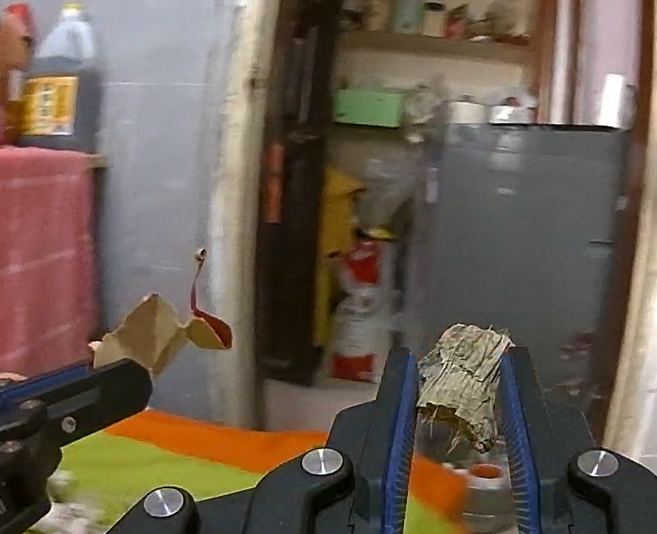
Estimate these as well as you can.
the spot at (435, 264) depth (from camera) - 1147 mm
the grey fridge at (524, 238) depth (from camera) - 1114 mm
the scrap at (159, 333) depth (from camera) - 176 mm
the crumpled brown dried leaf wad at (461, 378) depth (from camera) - 116 mm
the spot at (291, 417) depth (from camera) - 1516 mm
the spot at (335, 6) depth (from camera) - 1531 mm
